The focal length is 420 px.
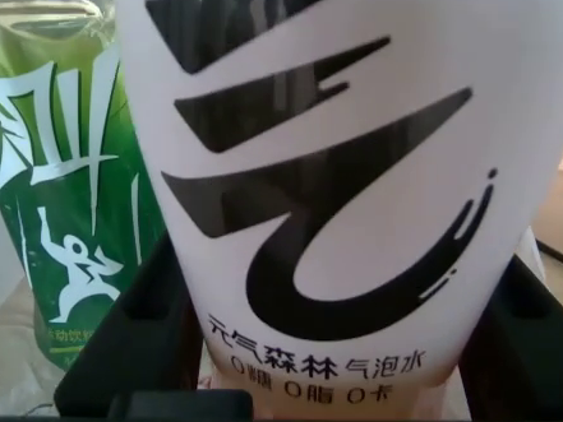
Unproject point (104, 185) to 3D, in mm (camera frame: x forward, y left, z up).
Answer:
(123, 52, 7)

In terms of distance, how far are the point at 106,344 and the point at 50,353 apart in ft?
0.327

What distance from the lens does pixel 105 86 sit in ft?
0.356

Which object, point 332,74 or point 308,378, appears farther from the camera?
point 308,378

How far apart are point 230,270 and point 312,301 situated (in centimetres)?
1.4

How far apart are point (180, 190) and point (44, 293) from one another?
0.105m

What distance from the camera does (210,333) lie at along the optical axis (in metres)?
0.081

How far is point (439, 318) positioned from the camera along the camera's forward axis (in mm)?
69

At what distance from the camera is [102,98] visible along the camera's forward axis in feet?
0.361

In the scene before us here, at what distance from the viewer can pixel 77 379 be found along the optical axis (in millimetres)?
69

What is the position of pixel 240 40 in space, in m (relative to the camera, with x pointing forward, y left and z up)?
(0.047, 0.005, 0.019)

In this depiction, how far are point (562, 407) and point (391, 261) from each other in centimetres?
3.5

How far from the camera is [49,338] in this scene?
0.495ft

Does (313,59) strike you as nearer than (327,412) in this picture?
Yes

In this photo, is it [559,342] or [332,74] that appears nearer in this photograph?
[332,74]

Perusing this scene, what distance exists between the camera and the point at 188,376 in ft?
0.280

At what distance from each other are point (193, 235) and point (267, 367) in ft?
0.092

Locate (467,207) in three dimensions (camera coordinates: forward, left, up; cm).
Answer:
(5.7, -2.5, 0.1)

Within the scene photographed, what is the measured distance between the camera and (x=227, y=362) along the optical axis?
8.1 centimetres

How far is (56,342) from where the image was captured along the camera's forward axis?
0.151 m

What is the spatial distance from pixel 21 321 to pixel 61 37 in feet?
0.435
